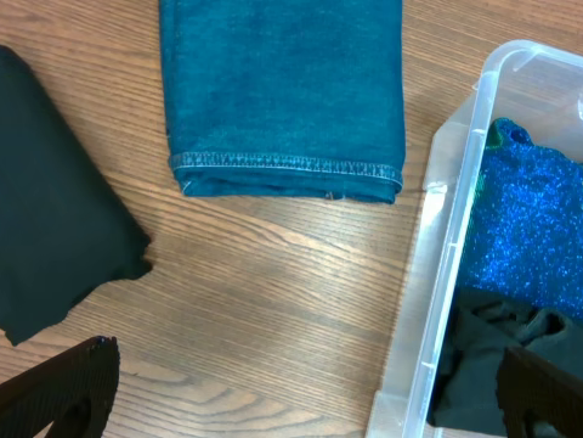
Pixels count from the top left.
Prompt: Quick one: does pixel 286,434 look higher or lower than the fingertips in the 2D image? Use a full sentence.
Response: In the 2D image, pixel 286,434 appears lower than the fingertips.

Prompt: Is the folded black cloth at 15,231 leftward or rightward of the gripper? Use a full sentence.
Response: To center on the folded black cloth at 15,231, the arm must translate left.

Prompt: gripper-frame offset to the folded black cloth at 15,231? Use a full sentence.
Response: The fingertips will meet the folded black cloth at 15,231 after a gripper-frame move of 24.4 cm left, 8.1 cm down and 21.9 cm forward.

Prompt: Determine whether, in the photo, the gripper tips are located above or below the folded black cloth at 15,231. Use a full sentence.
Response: In the photo, the gripper tips are below the folded black cloth at 15,231.

